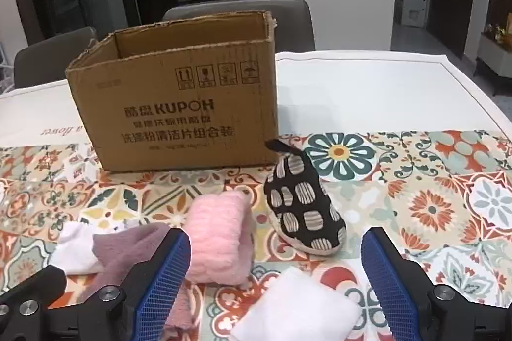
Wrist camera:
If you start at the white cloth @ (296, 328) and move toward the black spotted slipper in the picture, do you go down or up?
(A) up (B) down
(A) up
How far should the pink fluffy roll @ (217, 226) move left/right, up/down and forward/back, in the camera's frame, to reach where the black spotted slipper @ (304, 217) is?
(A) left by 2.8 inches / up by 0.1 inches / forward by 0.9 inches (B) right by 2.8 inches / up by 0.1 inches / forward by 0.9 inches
(B) right by 2.8 inches / up by 0.1 inches / forward by 0.9 inches
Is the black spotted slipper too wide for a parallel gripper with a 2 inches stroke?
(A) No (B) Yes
(B) Yes
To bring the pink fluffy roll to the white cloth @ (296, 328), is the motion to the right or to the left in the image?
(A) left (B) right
(B) right
